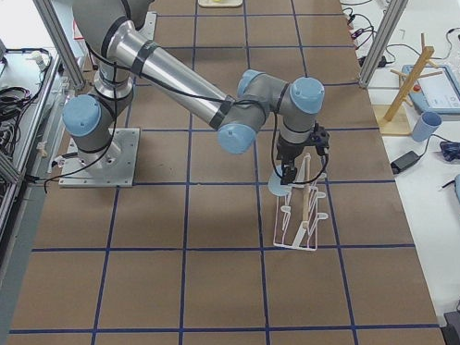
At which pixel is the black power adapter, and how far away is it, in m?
(411, 157), 1.298 m
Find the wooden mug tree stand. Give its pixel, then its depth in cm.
(395, 117), 140.0 cm
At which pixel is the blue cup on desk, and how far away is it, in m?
(428, 121), 1.301 m
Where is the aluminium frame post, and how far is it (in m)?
(387, 33), 1.198 m
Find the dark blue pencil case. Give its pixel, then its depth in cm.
(451, 152), 130.5 cm
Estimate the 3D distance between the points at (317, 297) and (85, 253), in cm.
70.9
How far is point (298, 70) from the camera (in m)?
1.452
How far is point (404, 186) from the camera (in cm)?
125.7
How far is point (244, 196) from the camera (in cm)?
115.2
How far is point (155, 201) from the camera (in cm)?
114.8
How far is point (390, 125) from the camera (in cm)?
139.0
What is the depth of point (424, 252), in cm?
112.7
